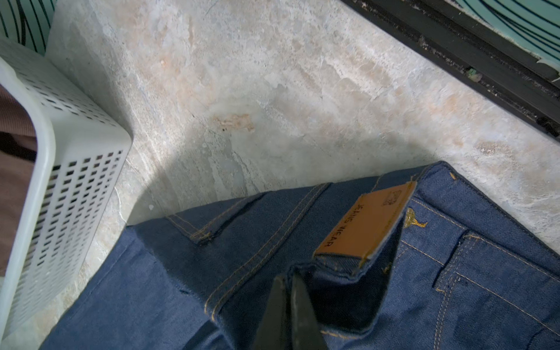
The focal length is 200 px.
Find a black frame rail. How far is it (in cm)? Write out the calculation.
Pixel: (430, 26)
Endpoints: (449, 72), (480, 23)
Size in the image = sqrt((480 - 449)^2 + (72 - 23)^2) = 58 px
Actual size: about 5.0 cm
Distance from the camera = focal length * actual size / size in the image = 200 * 5.0 / 58 = 17.2 cm
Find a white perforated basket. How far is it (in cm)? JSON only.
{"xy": [82, 142], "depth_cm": 19.2}
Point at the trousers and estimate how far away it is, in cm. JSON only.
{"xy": [458, 285], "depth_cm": 18.4}
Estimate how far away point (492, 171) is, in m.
0.18
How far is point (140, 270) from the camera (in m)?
0.28
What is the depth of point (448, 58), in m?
0.18
